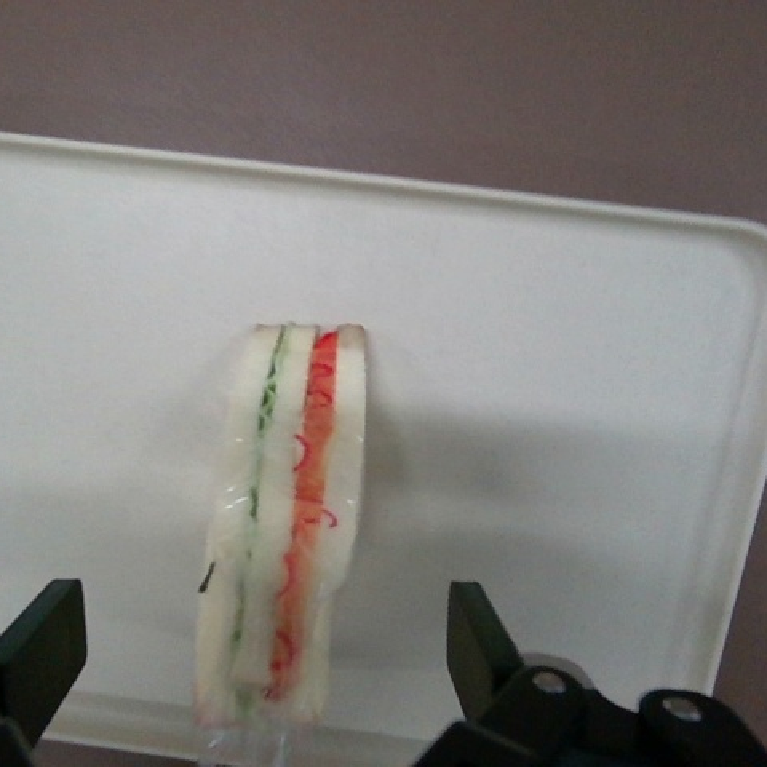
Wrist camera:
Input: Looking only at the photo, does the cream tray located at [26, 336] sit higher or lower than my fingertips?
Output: higher
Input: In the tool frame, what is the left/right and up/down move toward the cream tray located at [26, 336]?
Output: left 11.4 cm and up 5.8 cm
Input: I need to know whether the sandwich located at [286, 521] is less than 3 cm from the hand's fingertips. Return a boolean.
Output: false
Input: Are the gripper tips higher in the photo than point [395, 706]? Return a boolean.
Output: true
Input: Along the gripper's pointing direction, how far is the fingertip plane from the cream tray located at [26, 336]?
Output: 11.7 cm
